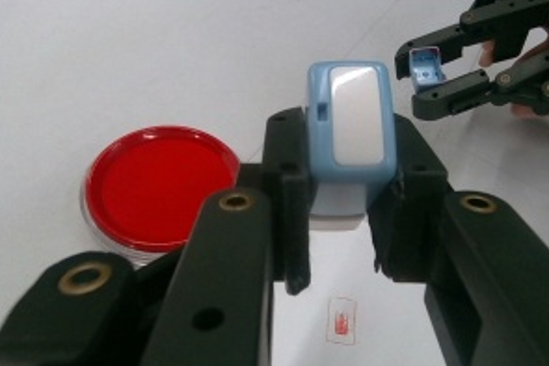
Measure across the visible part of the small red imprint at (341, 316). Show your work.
Actual span: about 2.0 cm
Opposite edges: (340, 342), (342, 297)
Span in pixels = sqrt((342 - 340)^2 + (342 - 297)^2) = 45 px
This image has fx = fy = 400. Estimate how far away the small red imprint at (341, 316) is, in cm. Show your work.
Distance = focal length * actual span / span in pixels = 400 * 2.0 / 45 = 17.8 cm
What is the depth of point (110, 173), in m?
0.198
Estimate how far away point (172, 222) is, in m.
0.189
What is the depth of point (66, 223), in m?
0.191
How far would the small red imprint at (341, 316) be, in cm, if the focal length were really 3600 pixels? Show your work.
Distance = focal length * actual span / span in pixels = 3600 * 2.0 / 45 = 160.0 cm
